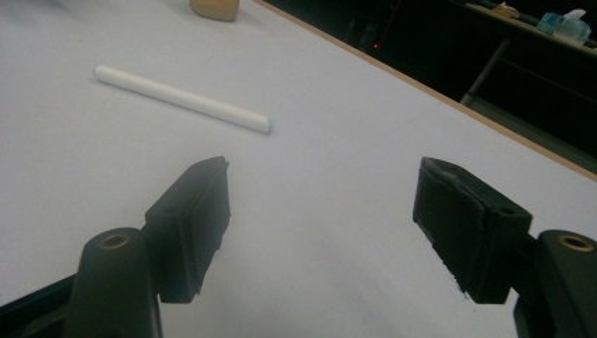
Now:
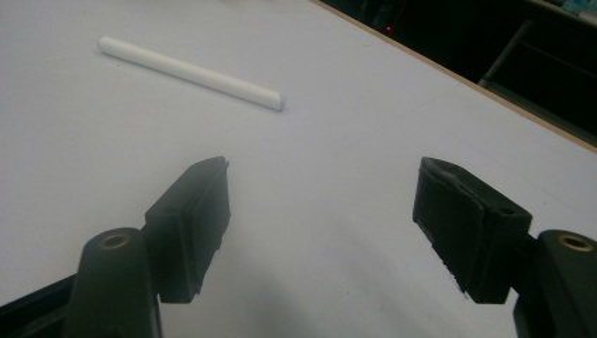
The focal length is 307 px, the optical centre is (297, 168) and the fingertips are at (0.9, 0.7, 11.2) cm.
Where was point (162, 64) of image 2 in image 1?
[156, 91]
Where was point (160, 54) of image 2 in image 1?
[154, 82]
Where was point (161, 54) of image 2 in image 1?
[155, 81]
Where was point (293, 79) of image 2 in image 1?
[281, 103]
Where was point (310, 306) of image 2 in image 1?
[299, 319]
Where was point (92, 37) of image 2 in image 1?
[88, 66]
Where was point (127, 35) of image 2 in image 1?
[122, 63]
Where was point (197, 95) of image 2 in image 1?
[189, 119]
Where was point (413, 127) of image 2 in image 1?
[397, 146]
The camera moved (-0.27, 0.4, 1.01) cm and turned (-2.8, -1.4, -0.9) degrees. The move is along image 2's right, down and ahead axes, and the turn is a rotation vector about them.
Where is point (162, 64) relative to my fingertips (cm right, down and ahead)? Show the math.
Match in image 1: (156, 91)
Lens distortion: small
Without the rotation = (156, 91) rotated by (2.8, 1.4, 0.9) degrees = (164, 74)
Disparity in y = 74 − 64 = 10 px
Pixels from centre = 74 − 168 = -94 px
Depth = (focal length × move down − pixels from centre × move ahead) ÷ disparity = (307 × 0.4 − (-94) × 1.01) ÷ 10 = (122.8 − (-94.94)) ÷ 10 = 217.74 ÷ 10 = 21.8 cm
Right of the camera ≈ -9.7 cm
Down from the camera ≈ -7.5 cm
Offset = (right, down, depth) − fingertips = (-9.7, -7.5, 21.8) − (0.9, 0.7, 11.2) = (-10.6, -8.2, 10.6) cm
If I closed now, would that point be between the fingertips? no
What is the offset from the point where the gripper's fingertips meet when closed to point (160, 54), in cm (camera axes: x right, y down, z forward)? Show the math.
Match in image 1: (154, 82)
Lens distortion: small
Without the rotation = (154, 82) rotated by (2.8, 1.4, 0.9) degrees = (162, 64)
Disparity in y = 64 − 54 = 10 px
Pixels from centre = 64 − 168 = -104 px
Depth = (focal length × move down − pixels from centre × move ahead) ÷ disparity = (307 × 0.4 − (-104) × 1.01) ÷ 10 = (122.8 − (-105.04)) ÷ 10 = 227.84 ÷ 10 = 22.8 cm
Right of the camera = (x − centre x) × depth ÷ focal length = (160 − 297) × 22.8 ÷ 307 = -10.2 cm
Down from the camera = (y − centre y) × depth ÷ focal length = (54 − 168) × 22.8 ÷ 307 = -8.5 cm
Offset = (right, down, depth) − fingertips = (-10.2, -8.5, 22.8) − (0.9, 0.7, 11.2) = (-11.1, -9.2, 11.6) cm
If I closed now, would that point be between the fingertips? no
